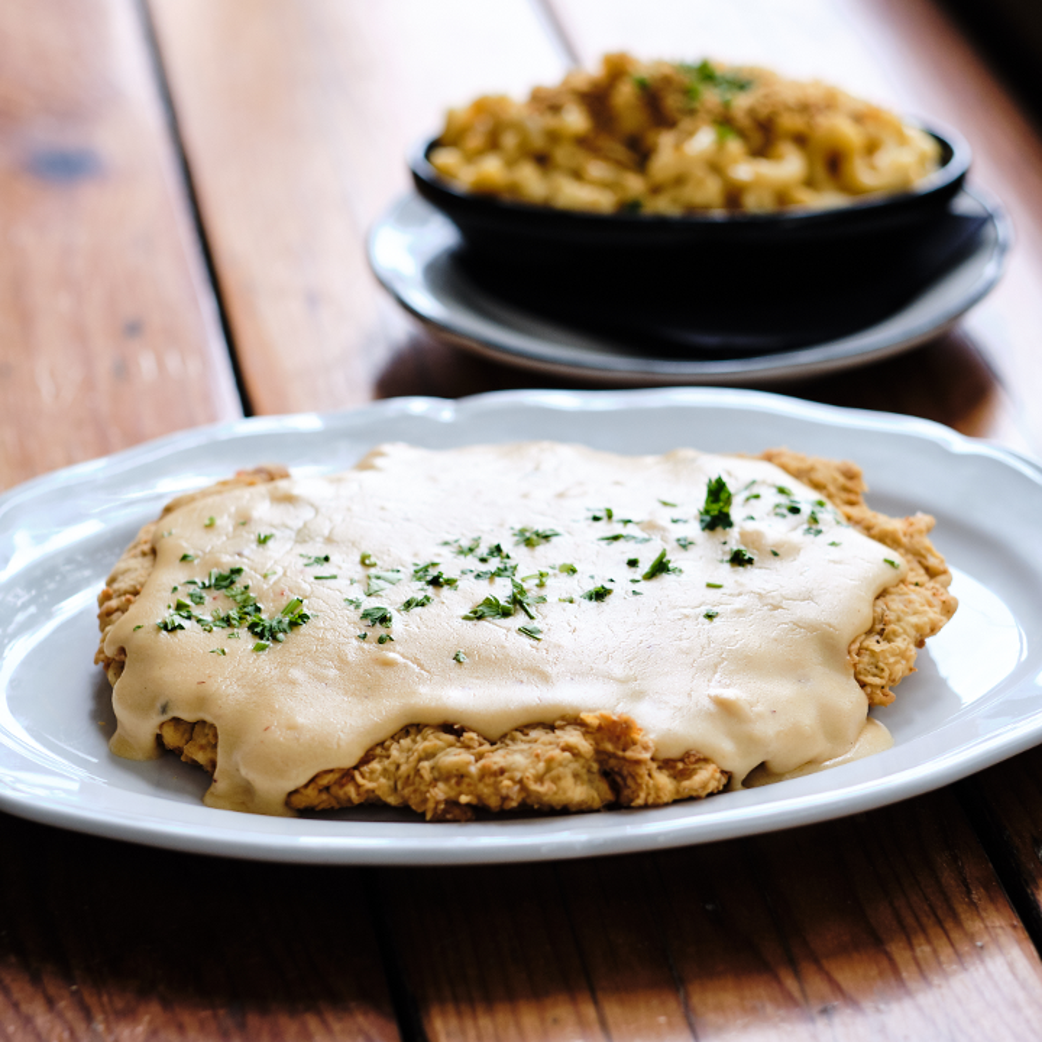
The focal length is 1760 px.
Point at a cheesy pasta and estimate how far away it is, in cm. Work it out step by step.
Pixel: (680, 141)
Endpoints: (437, 141), (937, 145)
Apparent size = √((937 - 437)² + (145 - 141)²) = 500 px
Real size ≈ 17.5 cm
Distance from the camera = focal length × real size / apparent size = 1760 × 17.5 / 500 = 61.6 cm
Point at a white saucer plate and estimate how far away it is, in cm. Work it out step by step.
Pixel: (604, 359)
Endpoints: (395, 298), (955, 320)
Apparent size = √((955 - 395)² + (320 - 298)²) = 560 px
Real size ≈ 19.1 cm
Distance from the camera = focal length × real size / apparent size = 1760 × 19.1 / 560 = 60.0 cm
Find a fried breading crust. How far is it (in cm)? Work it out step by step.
Pixel: (586, 738)
Endpoints: (164, 744), (939, 628)
Apparent size = √((939 - 164)² + (744 - 628)²) = 784 px
Real size ≈ 18.0 cm
Distance from the camera = focal length × real size / apparent size = 1760 × 18.0 / 784 = 40.4 cm
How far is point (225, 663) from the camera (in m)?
0.42
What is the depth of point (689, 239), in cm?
57.7
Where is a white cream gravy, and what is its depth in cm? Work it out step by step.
Pixel: (511, 675)
Endpoints: (112, 628), (905, 570)
Apparent size = √((905 - 112)² + (628 - 570)²) = 795 px
Real size ≈ 19.2 cm
Distance from the camera = focal length × real size / apparent size = 1760 × 19.2 / 795 = 42.5 cm
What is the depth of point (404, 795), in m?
0.40
